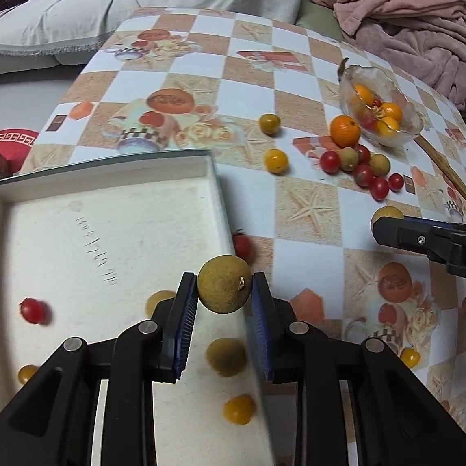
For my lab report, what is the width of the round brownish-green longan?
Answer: 2.5 cm
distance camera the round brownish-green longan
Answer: 10.6 cm
